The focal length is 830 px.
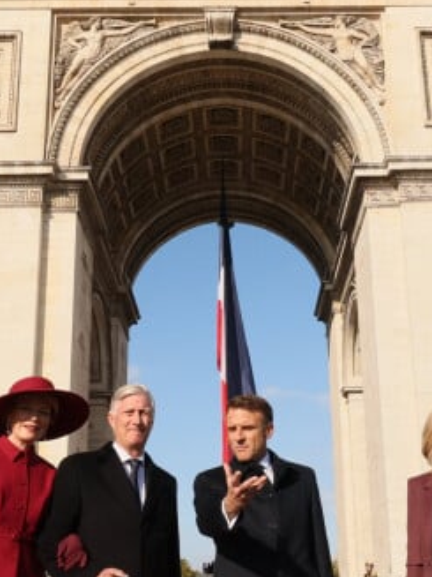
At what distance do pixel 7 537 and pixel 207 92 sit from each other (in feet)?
58.6

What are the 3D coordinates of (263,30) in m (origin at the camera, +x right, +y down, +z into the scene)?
(1.02, -5.47, 18.30)

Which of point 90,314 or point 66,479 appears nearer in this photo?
point 66,479

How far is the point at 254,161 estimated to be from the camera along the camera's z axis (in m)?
22.9

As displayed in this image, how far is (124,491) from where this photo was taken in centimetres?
291

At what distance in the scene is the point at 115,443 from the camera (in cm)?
313

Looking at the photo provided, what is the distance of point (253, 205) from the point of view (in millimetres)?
25200

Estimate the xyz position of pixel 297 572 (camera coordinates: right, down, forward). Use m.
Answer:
(0.29, 1.02, 2.90)

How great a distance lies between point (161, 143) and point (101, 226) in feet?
10.0

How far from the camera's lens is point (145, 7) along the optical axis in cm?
1832

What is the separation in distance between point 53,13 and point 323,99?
6.07m

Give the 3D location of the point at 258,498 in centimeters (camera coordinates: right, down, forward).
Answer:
(16, 77, 297)

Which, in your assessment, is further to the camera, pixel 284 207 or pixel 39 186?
pixel 284 207

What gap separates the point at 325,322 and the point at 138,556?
2242 cm

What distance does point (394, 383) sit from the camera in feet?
51.4

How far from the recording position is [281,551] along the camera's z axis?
114 inches

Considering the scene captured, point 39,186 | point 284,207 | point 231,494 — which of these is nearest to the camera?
point 231,494

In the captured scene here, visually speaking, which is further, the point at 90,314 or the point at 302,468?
the point at 90,314

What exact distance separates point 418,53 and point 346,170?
281cm

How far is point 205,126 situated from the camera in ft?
69.9

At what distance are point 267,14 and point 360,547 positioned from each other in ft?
42.2

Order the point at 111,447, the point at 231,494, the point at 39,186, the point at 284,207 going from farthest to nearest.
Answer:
the point at 284,207
the point at 39,186
the point at 111,447
the point at 231,494

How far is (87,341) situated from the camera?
1755cm
